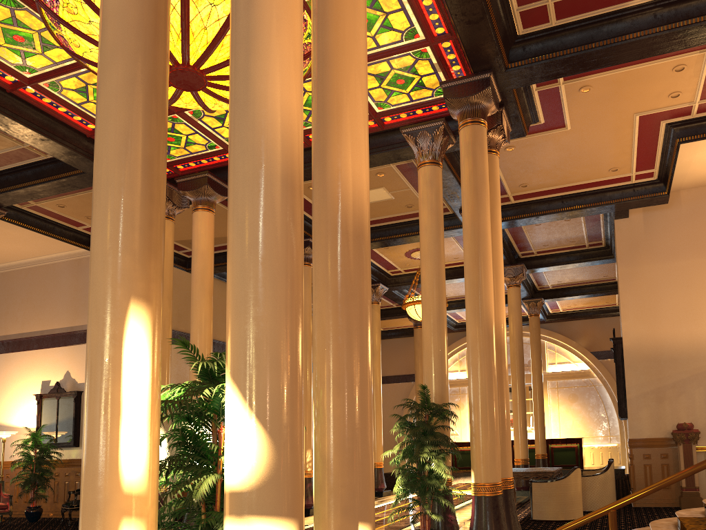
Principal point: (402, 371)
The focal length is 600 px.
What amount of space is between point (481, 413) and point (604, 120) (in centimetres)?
526

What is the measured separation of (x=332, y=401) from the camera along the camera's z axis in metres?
3.35

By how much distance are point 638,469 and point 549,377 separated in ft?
38.7

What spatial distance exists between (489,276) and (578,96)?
330cm

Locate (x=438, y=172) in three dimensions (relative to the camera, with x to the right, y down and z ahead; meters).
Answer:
(0.50, -2.84, 8.55)

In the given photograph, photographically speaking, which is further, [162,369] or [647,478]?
[647,478]

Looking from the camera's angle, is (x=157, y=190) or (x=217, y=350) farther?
(x=217, y=350)

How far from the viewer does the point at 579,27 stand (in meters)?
6.99

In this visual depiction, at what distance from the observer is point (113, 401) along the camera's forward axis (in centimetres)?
285

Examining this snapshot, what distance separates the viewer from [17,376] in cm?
1475

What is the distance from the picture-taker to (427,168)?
28.0 ft

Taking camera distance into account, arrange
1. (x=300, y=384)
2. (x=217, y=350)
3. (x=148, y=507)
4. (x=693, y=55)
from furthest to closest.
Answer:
1. (x=217, y=350)
2. (x=693, y=55)
3. (x=148, y=507)
4. (x=300, y=384)

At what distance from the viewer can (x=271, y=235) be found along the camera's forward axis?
266 centimetres

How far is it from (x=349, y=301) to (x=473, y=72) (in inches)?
207

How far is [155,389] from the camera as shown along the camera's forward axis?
9.85 ft

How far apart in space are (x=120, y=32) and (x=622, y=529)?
8.75 metres

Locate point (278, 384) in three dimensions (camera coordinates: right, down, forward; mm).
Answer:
(-528, 53, 2596)

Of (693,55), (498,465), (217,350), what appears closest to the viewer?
(498,465)

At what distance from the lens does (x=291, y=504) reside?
258 centimetres

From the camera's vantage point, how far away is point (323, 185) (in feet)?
11.5

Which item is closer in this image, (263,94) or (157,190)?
(263,94)

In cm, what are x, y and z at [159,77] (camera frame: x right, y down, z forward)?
(-129, -155, 316)

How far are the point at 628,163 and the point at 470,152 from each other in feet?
15.1
